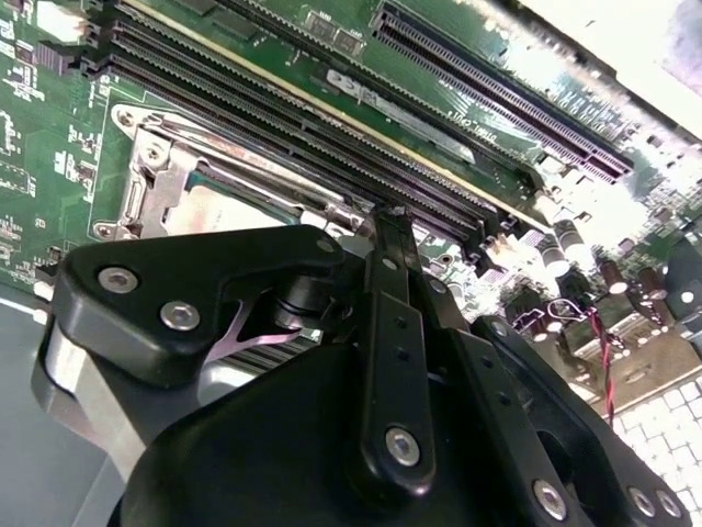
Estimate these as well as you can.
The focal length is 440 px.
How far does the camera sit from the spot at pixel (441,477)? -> It's 7.0 cm away.
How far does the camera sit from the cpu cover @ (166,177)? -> It's 15.0 cm away.
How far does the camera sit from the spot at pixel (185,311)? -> It's 7.5 cm away.
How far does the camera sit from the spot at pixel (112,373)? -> It's 7.0 cm away.
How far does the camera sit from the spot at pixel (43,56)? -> It's 11.5 cm away.
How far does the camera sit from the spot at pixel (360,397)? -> It's 7.0 cm away.
